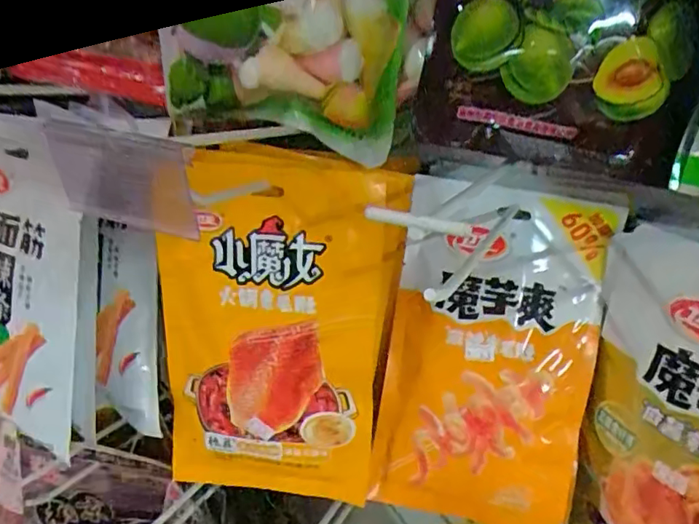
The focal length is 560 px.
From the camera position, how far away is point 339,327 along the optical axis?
0.394 metres

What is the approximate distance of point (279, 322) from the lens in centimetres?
38.9

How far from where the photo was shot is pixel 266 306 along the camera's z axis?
1.281 ft

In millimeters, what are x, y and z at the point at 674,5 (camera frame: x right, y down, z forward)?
(167, -132, 284)

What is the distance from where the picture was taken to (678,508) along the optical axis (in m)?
0.346

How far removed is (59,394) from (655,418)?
0.411 m

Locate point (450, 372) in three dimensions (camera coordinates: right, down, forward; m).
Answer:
(0.076, 0.083, 0.416)

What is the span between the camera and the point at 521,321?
404 millimetres

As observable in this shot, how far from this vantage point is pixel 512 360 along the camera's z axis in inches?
15.80

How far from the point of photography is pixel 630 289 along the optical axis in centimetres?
37.6

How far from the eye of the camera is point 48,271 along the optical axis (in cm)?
38.6

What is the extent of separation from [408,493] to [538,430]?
0.363 ft

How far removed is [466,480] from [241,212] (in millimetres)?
256

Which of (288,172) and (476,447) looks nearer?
(288,172)

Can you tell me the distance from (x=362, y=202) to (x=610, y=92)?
6.19 inches

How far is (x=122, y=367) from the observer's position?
1.419 feet

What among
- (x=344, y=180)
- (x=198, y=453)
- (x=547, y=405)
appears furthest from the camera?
(x=198, y=453)

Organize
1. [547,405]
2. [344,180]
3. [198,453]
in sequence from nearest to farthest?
[344,180] → [547,405] → [198,453]

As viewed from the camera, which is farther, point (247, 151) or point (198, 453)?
point (198, 453)

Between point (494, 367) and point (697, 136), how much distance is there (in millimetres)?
199

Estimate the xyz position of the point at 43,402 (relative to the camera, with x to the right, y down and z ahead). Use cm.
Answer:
(-22.1, 10.2, 40.5)

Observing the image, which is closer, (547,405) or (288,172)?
(288,172)

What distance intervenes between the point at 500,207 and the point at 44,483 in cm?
56.4
